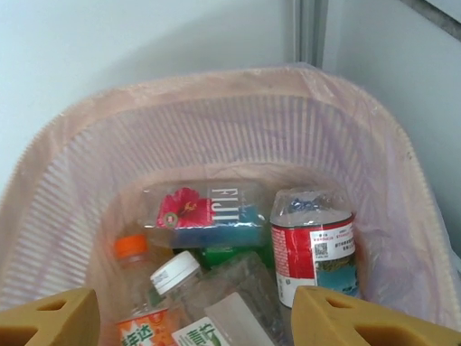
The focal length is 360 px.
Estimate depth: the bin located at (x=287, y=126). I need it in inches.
10.2 inches
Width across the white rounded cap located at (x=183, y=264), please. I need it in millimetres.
18 millimetres
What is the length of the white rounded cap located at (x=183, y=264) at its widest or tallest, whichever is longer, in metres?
0.039 metres
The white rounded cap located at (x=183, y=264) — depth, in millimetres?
286 millimetres
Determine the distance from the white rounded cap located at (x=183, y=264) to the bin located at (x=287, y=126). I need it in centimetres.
13.5 centimetres
